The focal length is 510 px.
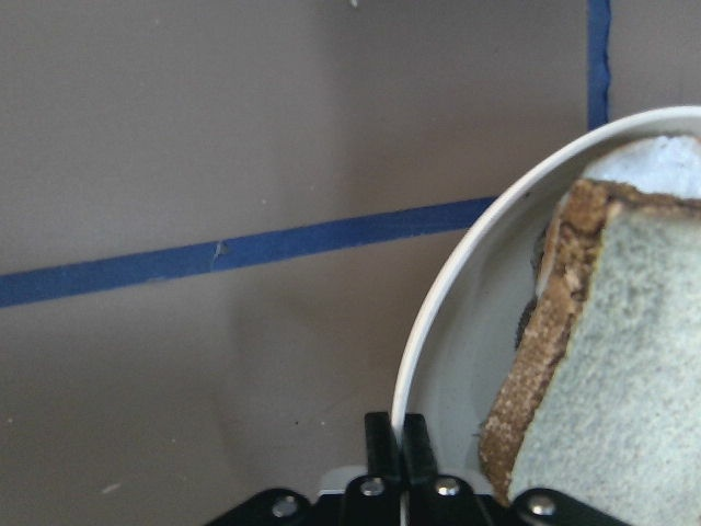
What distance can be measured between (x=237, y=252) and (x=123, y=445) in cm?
7.4

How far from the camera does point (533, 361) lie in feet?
0.476

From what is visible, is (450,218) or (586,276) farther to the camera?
(450,218)

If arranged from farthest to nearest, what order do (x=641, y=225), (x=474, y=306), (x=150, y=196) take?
(x=474, y=306) → (x=150, y=196) → (x=641, y=225)

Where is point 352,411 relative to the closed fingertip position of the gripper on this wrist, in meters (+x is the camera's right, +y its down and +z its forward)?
(-0.013, -0.006, 0.020)

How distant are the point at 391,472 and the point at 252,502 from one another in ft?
0.113

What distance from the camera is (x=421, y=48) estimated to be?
0.157 m

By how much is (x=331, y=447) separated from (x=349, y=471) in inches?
0.74

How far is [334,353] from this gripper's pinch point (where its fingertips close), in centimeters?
3.6

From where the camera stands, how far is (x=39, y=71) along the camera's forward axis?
0.447 ft

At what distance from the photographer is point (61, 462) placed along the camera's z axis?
0.530 ft

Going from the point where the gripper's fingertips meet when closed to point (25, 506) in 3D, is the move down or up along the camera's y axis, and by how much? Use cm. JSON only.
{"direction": "down", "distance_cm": 2.0}

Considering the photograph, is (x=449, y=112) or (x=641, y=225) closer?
(x=641, y=225)

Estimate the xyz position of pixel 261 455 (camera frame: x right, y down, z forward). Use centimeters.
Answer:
(-3.2, 6.6, 17.6)

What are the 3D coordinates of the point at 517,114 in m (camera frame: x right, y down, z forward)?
(0.054, -0.050, 0.169)

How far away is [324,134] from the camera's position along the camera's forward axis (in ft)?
0.513

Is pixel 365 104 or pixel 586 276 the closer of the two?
pixel 586 276

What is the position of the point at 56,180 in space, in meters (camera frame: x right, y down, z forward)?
(-0.084, -0.024, 0.143)

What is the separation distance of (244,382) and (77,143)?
0.088m

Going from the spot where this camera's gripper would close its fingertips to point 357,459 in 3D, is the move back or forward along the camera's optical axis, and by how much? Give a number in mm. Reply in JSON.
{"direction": "forward", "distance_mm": 25}

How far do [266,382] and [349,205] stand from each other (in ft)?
0.215

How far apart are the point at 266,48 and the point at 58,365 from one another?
114mm

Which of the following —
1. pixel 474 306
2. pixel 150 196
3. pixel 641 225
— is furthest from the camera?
pixel 474 306

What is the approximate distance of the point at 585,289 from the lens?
13.2cm

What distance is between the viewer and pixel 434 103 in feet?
0.531

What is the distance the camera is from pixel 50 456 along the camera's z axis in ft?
0.526

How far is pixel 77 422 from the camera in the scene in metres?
0.160
